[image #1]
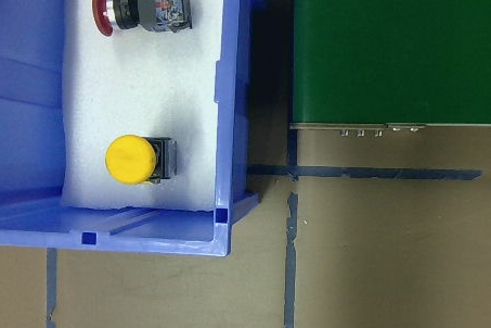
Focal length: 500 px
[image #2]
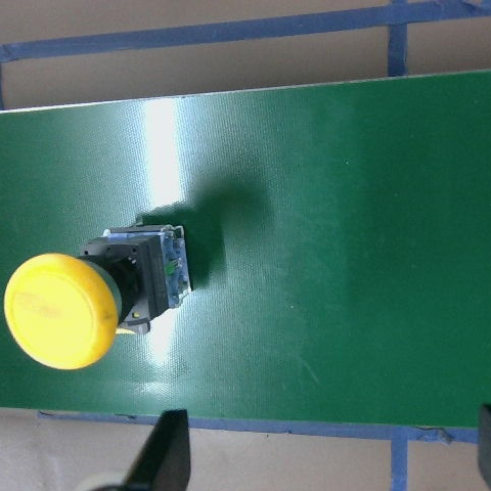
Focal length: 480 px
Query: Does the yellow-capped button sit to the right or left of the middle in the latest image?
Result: left
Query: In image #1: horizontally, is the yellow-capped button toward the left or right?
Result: left
